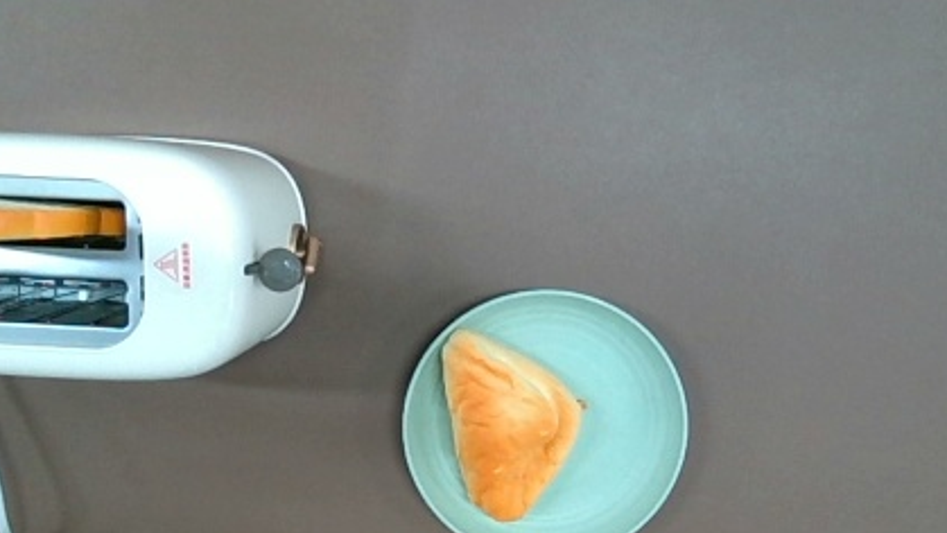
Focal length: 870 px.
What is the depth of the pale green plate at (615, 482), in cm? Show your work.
Real size ≈ 20.2 cm
Edges: (403, 425), (688, 425)
Apparent size = 688 − 403 = 285 px
Distance from the camera = focal length × real size ÷ apparent size = 870 × 20.2 ÷ 285 = 61.7 cm
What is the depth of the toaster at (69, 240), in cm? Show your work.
Real size ≈ 12.8 cm
Edges: (67, 375), (71, 136)
Apparent size = √((71 − 67)² + (375 − 136)²) = 239 px
Distance from the camera = focal length × real size ÷ apparent size = 870 × 12.8 ÷ 239 = 46.6 cm
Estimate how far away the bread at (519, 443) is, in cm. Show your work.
Real size ≈ 9.7 cm
Edges: (447, 395), (559, 470)
Apparent size = √((559 − 447)² + (470 − 395)²) = 135 px
Distance from the camera = focal length × real size ÷ apparent size = 870 × 9.7 ÷ 135 = 62.5 cm
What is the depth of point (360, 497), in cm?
64.8
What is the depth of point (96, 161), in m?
0.448
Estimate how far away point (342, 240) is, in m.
0.610
